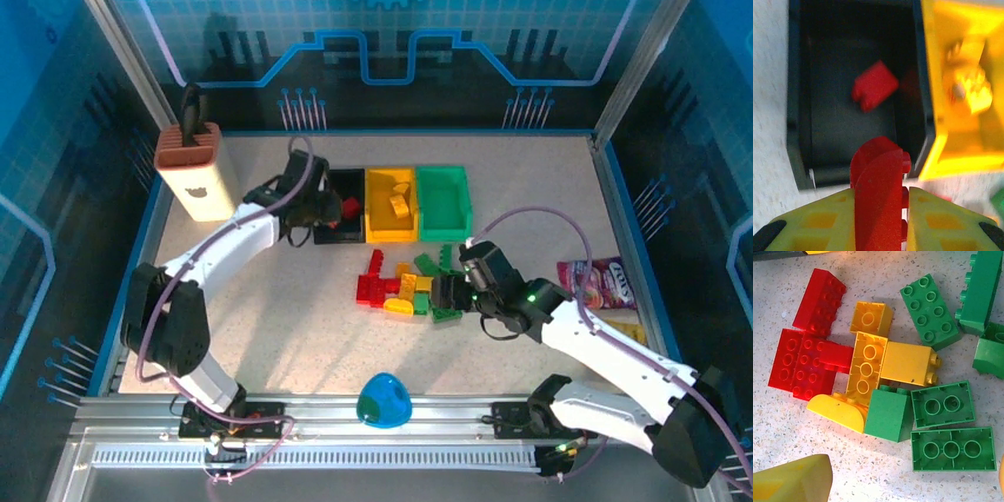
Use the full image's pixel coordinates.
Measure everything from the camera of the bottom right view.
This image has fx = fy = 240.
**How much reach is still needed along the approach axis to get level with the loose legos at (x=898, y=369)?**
11.2 cm

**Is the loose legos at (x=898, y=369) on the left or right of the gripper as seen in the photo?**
Left

